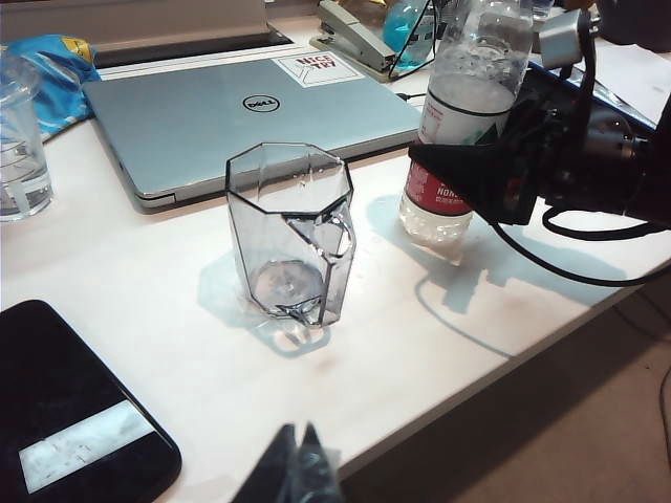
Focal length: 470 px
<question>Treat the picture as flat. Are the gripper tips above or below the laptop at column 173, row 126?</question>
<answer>below</answer>
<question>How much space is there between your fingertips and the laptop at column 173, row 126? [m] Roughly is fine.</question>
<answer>0.44 metres</answer>
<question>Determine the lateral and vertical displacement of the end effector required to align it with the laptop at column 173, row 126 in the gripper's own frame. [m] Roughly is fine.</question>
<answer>left by 0.16 metres, down by 0.04 metres</answer>
